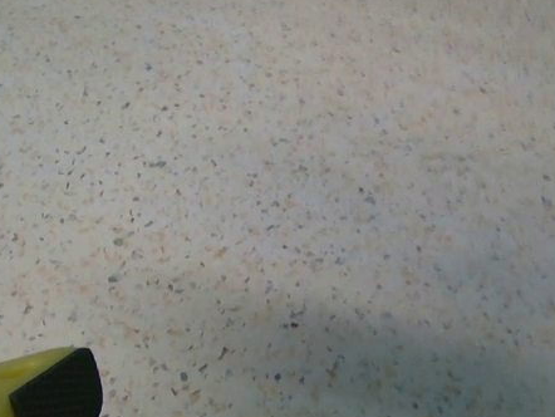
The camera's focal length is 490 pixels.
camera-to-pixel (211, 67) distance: 0.281 m.
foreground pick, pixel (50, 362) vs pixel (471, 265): Pixel (50, 362).
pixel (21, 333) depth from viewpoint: 0.192 m.
